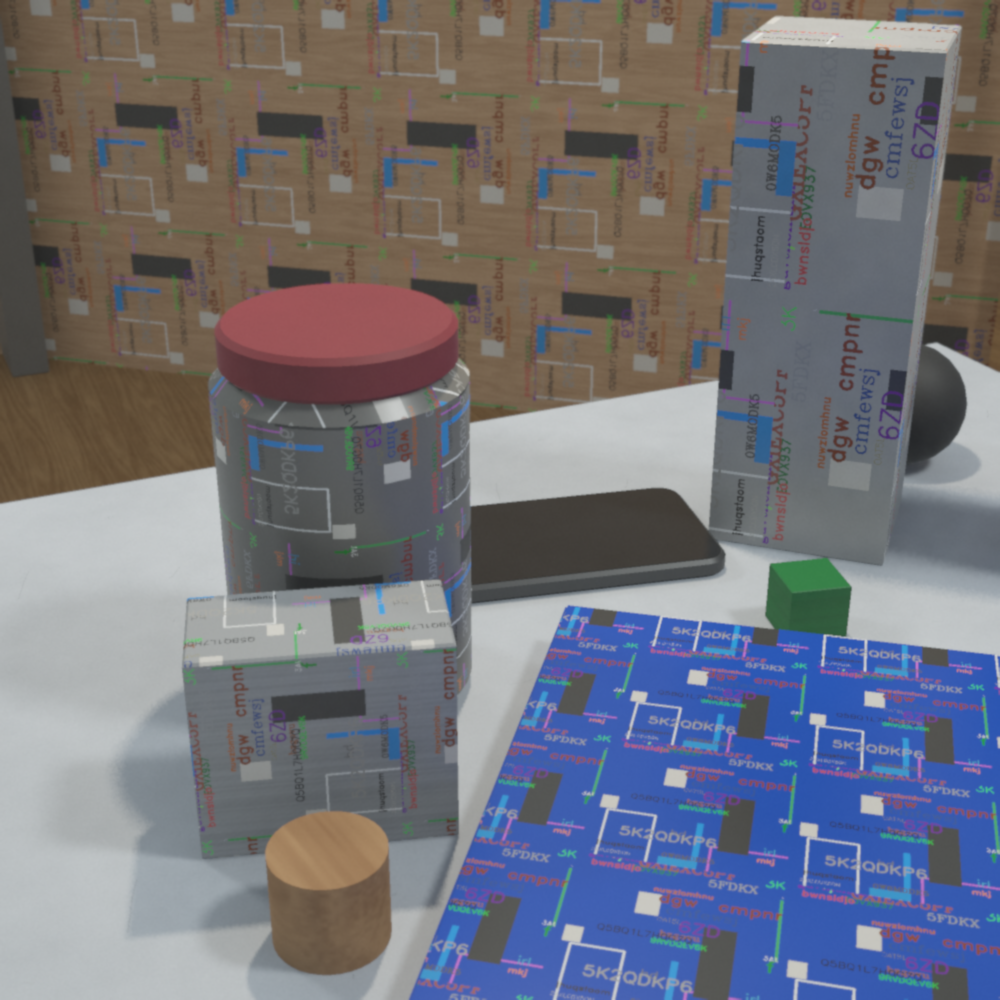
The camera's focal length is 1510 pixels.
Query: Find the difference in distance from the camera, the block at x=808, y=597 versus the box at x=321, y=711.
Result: 0.118 m
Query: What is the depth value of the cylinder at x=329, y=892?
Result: 0.392 m
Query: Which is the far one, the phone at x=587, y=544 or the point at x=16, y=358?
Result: the point at x=16, y=358
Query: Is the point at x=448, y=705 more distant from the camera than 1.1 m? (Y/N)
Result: N
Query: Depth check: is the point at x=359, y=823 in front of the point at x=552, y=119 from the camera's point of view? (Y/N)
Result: Y
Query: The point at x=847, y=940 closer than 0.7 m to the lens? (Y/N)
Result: Y
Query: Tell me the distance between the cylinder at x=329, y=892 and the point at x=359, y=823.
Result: 0.028 m
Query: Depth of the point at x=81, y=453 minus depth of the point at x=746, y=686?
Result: 2.527 m
